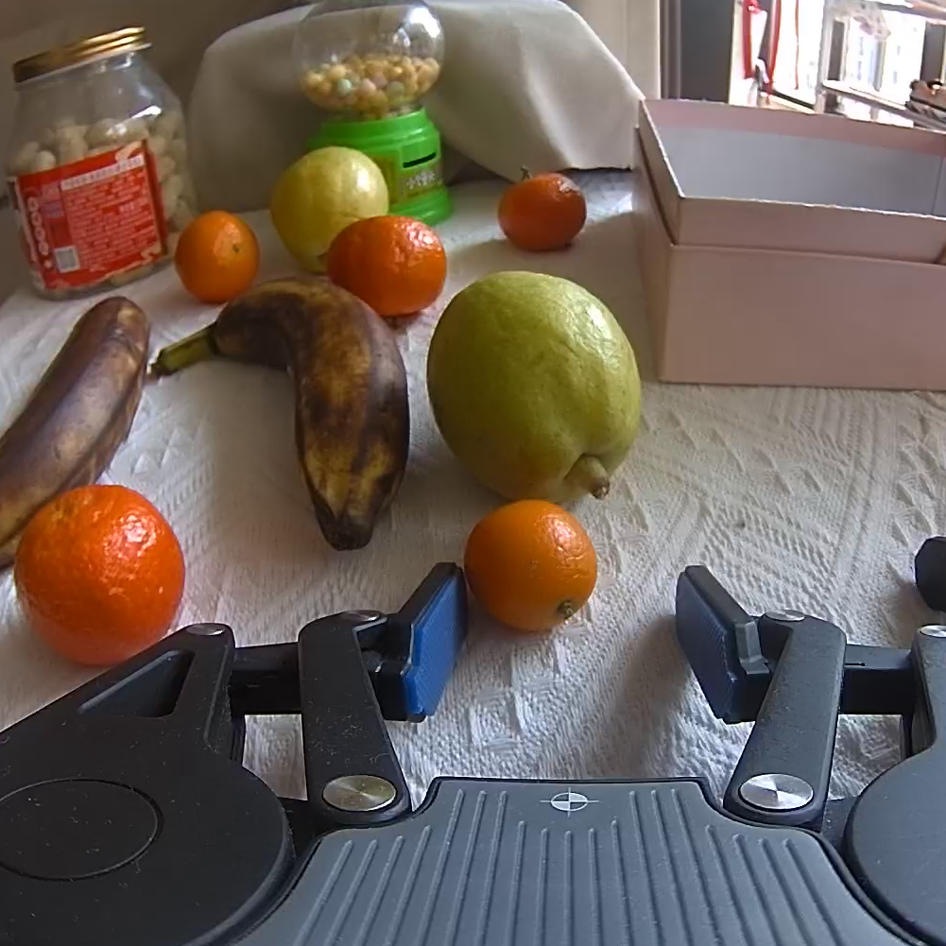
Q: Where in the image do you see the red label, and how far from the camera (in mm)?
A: (93, 172), 297 millimetres
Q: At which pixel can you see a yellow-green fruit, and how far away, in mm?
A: (329, 202), 307 millimetres
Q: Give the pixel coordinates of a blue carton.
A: I can't spot any blue carton.
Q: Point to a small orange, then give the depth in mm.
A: (532, 566), 150 millimetres
